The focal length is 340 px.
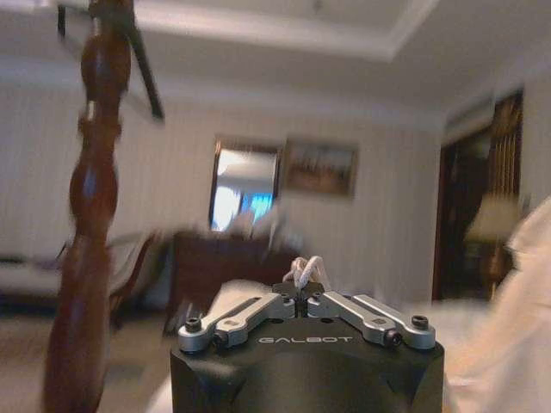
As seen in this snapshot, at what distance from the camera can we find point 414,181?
3637 millimetres

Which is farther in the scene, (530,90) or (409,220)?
(409,220)

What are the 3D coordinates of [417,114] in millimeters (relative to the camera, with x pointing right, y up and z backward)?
(1534, 1058, -3703)

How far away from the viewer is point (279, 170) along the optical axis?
3528 mm

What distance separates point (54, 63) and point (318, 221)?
3095 mm

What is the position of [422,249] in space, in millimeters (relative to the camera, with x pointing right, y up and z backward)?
(1528, -417, -3580)

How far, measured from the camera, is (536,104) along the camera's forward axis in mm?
2454

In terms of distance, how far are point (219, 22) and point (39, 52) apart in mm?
1907

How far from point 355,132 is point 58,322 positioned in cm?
345.4

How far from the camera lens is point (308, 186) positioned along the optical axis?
3549mm

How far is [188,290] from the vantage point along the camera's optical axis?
294.1 cm

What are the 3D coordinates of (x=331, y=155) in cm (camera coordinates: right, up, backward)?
(56.3, 58.4, -359.1)

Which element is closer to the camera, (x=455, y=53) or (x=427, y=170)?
(x=455, y=53)

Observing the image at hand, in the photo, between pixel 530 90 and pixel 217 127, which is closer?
pixel 530 90

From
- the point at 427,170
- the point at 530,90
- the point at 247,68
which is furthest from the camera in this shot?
the point at 427,170

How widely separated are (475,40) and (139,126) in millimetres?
3063

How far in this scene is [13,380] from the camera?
5.823ft

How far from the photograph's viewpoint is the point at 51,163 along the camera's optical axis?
3.37 metres

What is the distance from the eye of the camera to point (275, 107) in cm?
358.3

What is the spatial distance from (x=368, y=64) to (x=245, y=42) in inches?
41.78

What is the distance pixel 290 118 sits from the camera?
11.771 ft

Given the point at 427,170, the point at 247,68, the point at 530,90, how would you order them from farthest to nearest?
the point at 427,170 > the point at 247,68 > the point at 530,90

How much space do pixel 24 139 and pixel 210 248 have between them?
7.341 ft
